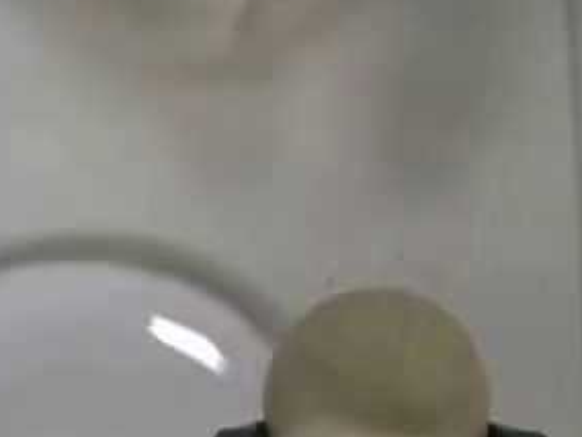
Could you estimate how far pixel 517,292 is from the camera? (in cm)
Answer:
47.1 centimetres from the camera.
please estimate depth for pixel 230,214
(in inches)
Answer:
Roughly 17.7 inches from the viewpoint.
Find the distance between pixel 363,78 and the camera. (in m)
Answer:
I'd say 0.485 metres.
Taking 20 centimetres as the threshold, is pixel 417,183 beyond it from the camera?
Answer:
yes
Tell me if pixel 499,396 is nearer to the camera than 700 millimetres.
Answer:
yes
